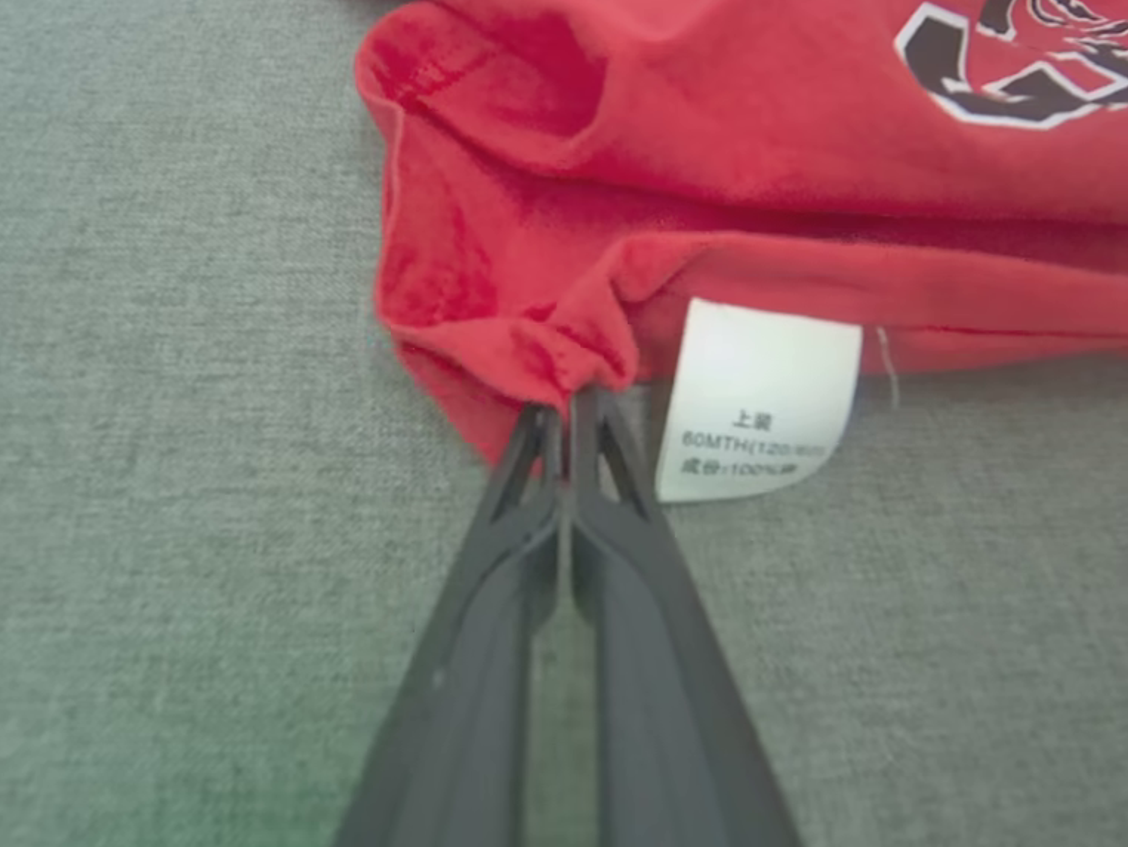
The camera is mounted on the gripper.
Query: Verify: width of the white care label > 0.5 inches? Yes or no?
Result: yes
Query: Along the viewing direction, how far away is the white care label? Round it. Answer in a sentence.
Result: It's about 4 inches away.
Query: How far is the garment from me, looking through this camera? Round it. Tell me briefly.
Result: 5 inches from the camera.
